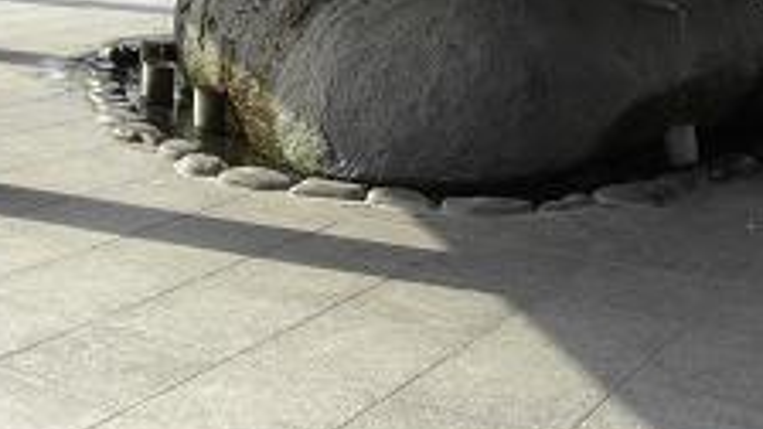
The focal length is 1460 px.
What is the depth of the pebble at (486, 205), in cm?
605.9
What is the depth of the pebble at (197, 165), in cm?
652.1
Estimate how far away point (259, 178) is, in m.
6.263
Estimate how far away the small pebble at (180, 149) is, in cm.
681.6
